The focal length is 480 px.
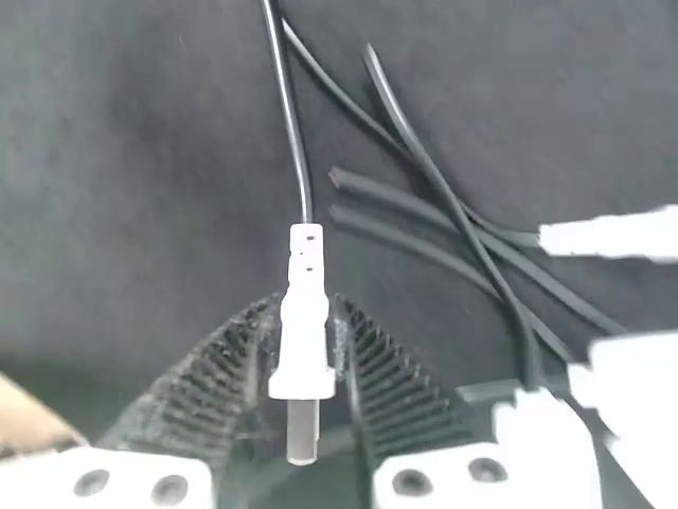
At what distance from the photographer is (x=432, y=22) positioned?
158 millimetres

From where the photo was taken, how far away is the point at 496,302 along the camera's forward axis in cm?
17.3

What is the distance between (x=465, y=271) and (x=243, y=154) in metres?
0.09

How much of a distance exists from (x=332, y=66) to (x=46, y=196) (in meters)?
0.11

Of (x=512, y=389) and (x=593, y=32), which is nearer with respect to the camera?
(x=593, y=32)

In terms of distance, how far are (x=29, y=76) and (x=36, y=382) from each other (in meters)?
0.12

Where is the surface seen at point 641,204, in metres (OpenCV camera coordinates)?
(0.105, -0.015, 0.165)

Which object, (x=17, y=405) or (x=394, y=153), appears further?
(x=17, y=405)

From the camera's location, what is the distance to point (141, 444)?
0.267 ft

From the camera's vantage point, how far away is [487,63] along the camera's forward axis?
159 mm

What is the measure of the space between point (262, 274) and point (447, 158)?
0.08 meters

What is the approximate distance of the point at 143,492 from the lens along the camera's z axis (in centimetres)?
7.1

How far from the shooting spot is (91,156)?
17.2cm

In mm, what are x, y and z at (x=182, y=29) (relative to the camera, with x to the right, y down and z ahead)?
(-50, -73, 163)

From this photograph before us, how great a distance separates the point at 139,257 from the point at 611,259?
16.9 centimetres

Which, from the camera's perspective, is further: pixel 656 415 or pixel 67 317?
pixel 67 317

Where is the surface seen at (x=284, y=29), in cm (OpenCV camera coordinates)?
(-1.6, -7.3, 16.1)

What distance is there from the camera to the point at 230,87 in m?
0.17

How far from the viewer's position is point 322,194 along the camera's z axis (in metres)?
0.17

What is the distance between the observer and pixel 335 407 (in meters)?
0.18
